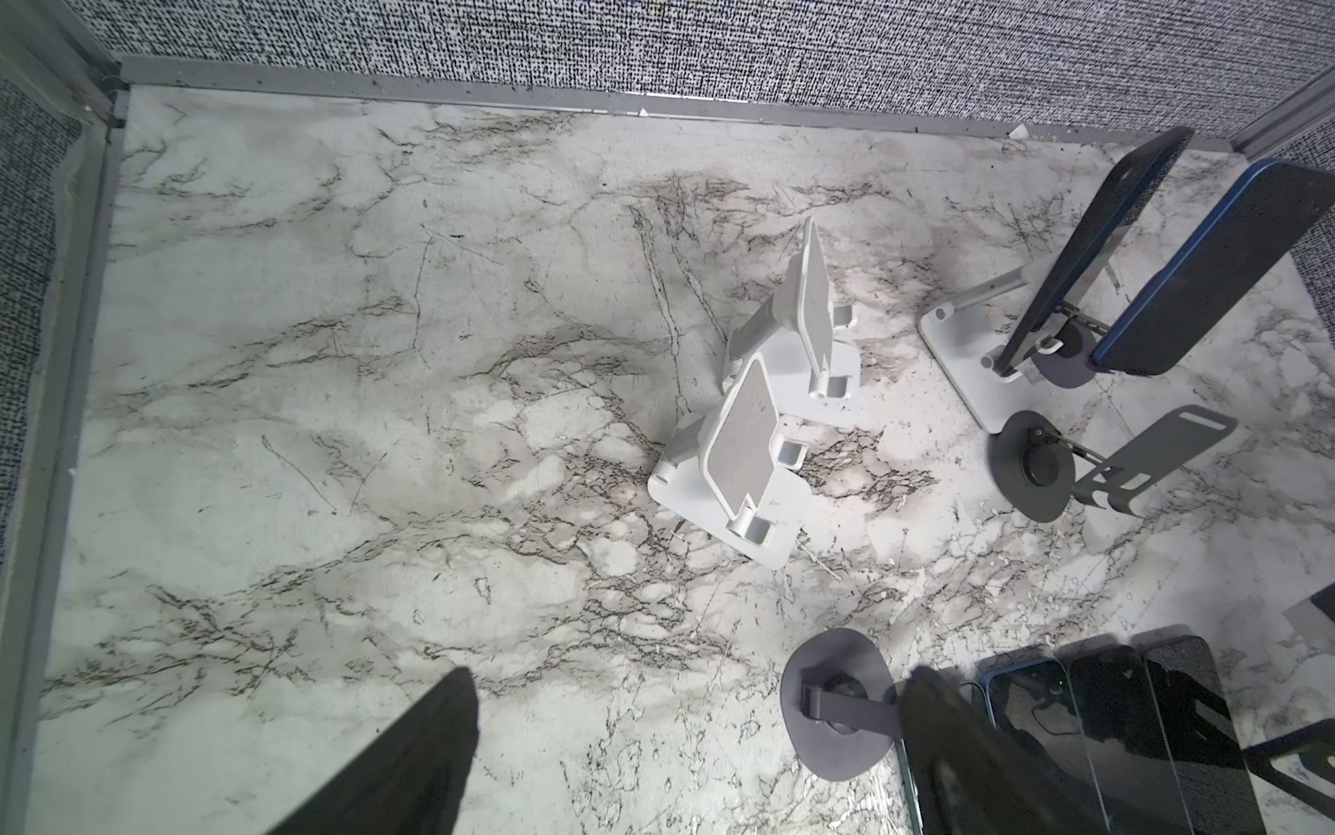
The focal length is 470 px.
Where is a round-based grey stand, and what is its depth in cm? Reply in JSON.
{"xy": [1031, 465], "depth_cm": 38.1}
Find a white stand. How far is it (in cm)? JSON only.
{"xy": [813, 367], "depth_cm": 28.2}
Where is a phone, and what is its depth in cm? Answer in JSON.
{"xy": [1110, 680], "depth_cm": 35.3}
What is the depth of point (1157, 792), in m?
0.341
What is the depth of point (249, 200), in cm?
31.4
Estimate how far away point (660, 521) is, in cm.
31.9
